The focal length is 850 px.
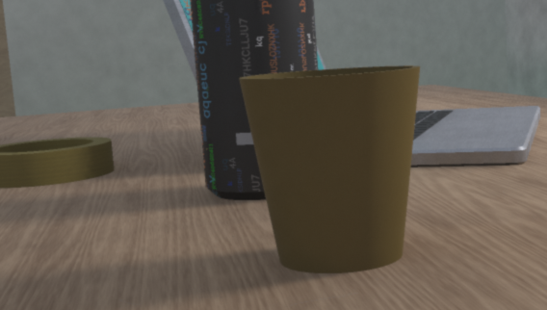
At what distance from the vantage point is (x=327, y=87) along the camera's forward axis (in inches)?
12.29

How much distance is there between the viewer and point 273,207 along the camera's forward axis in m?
0.34

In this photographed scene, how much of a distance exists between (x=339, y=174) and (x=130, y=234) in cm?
15.3

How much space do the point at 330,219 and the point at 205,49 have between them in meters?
0.20

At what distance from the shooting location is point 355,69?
1.240 ft

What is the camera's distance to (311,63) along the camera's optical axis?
506 mm

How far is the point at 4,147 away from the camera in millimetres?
688

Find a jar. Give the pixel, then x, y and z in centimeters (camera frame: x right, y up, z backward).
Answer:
(243, 39), at (-1.7, 6.5, -48.5)

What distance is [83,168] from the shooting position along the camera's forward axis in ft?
2.09

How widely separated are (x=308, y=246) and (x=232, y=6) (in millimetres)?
196

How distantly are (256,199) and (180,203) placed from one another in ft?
0.15

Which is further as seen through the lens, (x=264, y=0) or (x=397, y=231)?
(x=264, y=0)

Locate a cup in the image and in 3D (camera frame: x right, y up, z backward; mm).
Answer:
(335, 163), at (23, -3, -320)

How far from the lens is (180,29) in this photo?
62.4 cm

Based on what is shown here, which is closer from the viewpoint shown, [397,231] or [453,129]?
[397,231]

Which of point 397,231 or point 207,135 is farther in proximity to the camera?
point 207,135

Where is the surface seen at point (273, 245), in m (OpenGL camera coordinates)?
(0.000, -0.041, -0.386)

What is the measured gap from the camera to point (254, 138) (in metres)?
0.34

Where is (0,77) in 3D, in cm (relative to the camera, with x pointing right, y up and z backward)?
(-70.0, 19.9, -223.6)
